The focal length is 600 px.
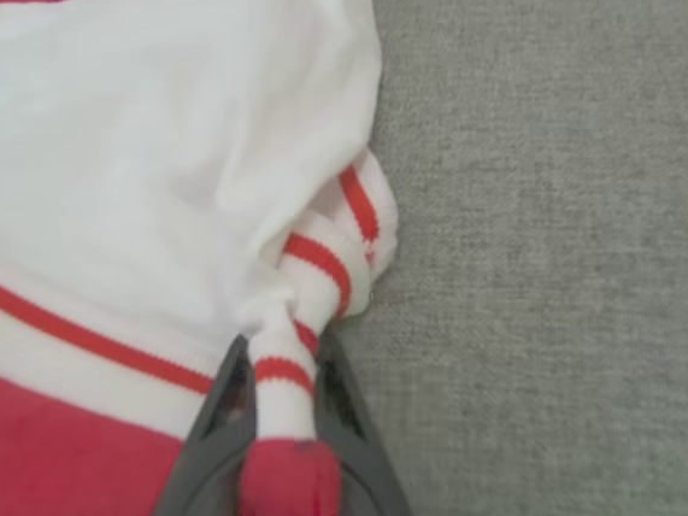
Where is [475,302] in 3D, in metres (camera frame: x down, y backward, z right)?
(0.008, -0.101, 0.021)

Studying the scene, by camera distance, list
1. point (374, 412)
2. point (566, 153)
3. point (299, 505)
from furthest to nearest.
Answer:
point (566, 153), point (374, 412), point (299, 505)

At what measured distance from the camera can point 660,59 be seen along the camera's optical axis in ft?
0.44

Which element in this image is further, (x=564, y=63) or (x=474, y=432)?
(x=564, y=63)

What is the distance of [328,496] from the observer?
2.67 inches

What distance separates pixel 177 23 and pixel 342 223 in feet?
0.18

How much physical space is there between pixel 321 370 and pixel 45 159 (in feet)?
0.22

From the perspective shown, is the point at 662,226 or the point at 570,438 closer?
the point at 570,438

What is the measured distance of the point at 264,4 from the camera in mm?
121

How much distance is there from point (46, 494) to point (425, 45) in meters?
0.12

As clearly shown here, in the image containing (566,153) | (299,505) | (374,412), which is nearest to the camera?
(299,505)

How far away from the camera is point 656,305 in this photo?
9.7 centimetres

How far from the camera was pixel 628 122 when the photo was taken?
0.12m

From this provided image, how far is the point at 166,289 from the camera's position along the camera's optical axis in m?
0.10

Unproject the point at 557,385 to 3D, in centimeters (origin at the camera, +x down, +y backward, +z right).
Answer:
(1.9, -9.1, 3.2)

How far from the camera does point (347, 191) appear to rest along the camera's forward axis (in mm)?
106

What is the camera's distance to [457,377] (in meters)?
0.09

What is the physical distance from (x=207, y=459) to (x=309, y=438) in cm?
1.3

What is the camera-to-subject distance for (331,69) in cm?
12.1

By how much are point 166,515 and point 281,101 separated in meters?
0.07

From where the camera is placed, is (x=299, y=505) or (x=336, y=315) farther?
(x=336, y=315)

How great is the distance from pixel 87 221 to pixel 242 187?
2.9 cm

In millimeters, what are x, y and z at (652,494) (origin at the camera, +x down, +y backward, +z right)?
(32, -80, 41)
